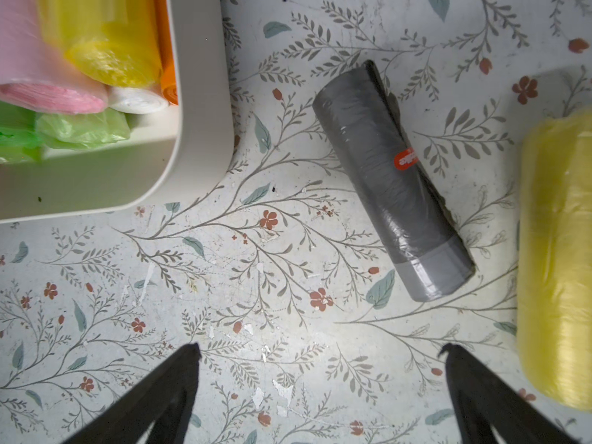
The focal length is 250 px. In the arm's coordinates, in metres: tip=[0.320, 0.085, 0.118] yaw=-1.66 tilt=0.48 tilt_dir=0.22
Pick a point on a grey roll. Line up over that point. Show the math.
Grey roll: at (391, 180)
Where the gripper would land: (346, 283)
Offset right in the image ≈ 0.031 m
Offset up in the image ≈ 0.072 m
Image right, in the arm's axes = (cos(yaw), sin(yaw)) = (cos(-1.66), sin(-1.66)) = (-0.089, -0.996)
Image up, in the arm's axes = (-sin(yaw), cos(yaw)) = (0.996, -0.089)
Move = offset right × image right + offset up × image up = 0.031 × (-0.089, -0.996) + 0.072 × (0.996, -0.089) = (0.069, -0.037) m
Target = tip + move = (0.320, 0.085) + (0.069, -0.037) = (0.389, 0.048) m
Distance to move = √(0.069² + (-0.037)²) = 0.078 m
Lined up before the move (within 0.02 m)? 0.078 ≥ 0.02, so no
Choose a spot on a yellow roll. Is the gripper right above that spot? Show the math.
Yellow roll: at (580, 249)
Where the gripper would land: (346, 283)
Offset right in the image ≈ 0.134 m
Offset up in the image ≈ 0.034 m
Image right, in the arm's axes = (cos(yaw), sin(yaw)) = (cos(-1.66), sin(-1.66)) = (-0.089, -0.996)
Image up, in the arm's axes = (-sin(yaw), cos(yaw)) = (0.996, -0.089)
Move = offset right × image right + offset up × image up = 0.134 × (-0.089, -0.996) + 0.034 × (0.996, -0.089) = (0.022, -0.136) m
Target = tip + move = (0.320, 0.085) + (0.022, -0.136) = (0.342, -0.051) m
Distance to move = √(0.022² + (-0.136)²) = 0.138 m
Lined up (within 0.02 m)? 0.138 ≥ 0.02, so no
